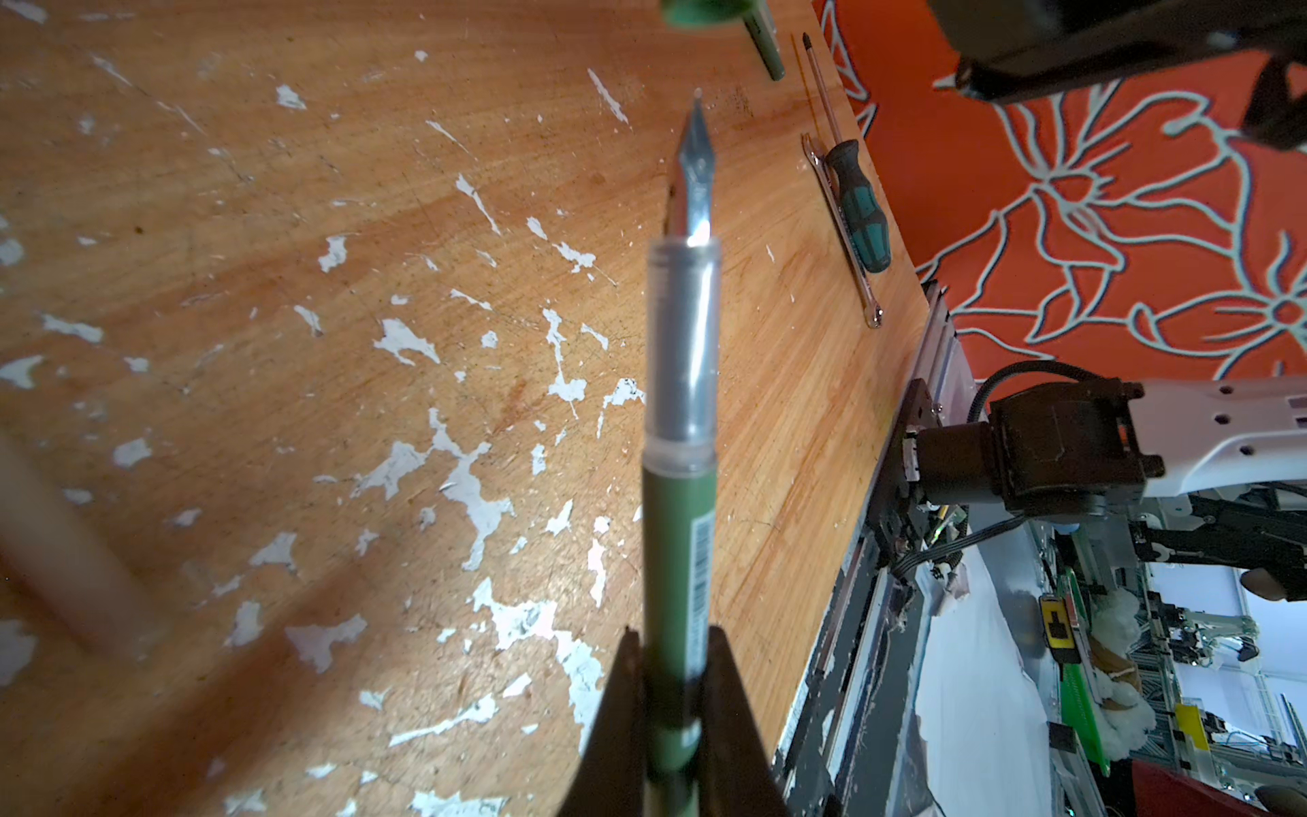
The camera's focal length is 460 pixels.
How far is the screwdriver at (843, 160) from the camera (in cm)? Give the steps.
Real span ≈ 17.4 cm
Opposite edges: (814, 76), (883, 270)
Apparent span = √((883 - 814)² + (270 - 76)²) = 206 px
Depth = focal length × real span / apparent span = 460 × 17.4 / 206 = 38.9 cm
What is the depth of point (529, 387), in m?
0.173
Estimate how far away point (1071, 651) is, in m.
0.627
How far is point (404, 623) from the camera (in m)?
0.132
